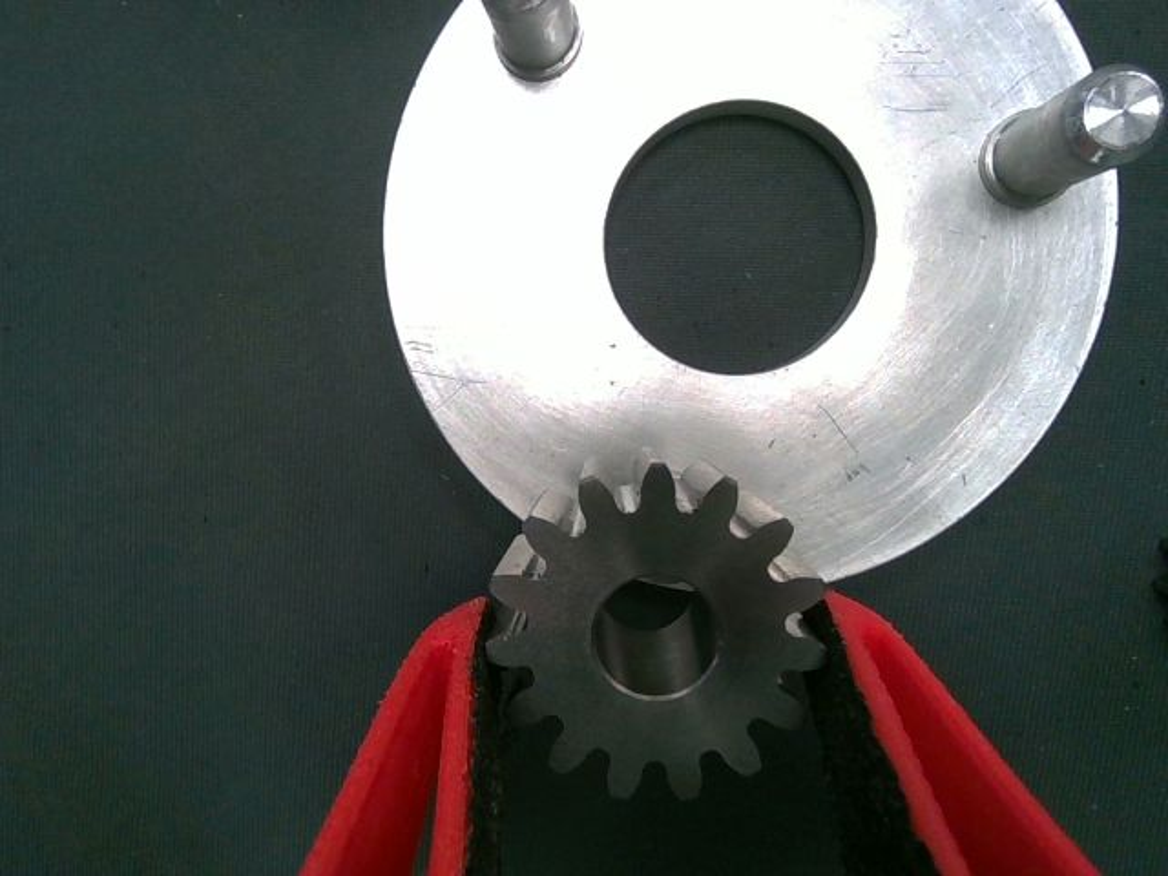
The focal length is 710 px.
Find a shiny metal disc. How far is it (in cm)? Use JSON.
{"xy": [878, 437], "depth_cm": 13.6}
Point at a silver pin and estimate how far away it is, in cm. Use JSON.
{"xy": [1092, 128], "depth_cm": 10.3}
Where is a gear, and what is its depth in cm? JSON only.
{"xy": [626, 575], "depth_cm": 8.5}
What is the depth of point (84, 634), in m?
0.159
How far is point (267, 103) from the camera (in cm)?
14.4
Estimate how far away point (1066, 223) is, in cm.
12.9
